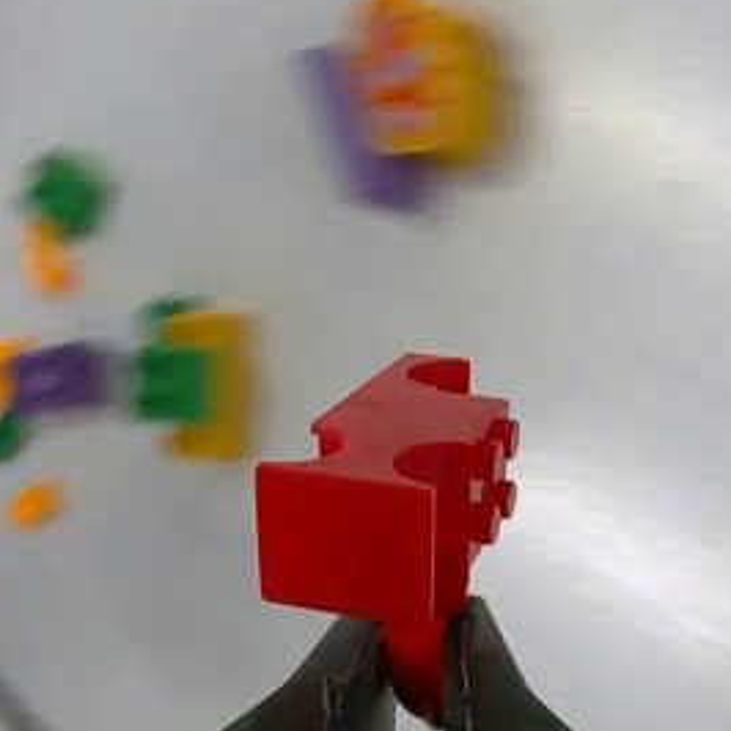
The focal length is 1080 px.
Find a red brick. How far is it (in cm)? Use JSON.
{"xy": [386, 518], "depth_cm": 12.1}
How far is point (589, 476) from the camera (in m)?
0.37
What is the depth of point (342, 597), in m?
0.13
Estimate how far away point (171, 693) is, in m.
0.51
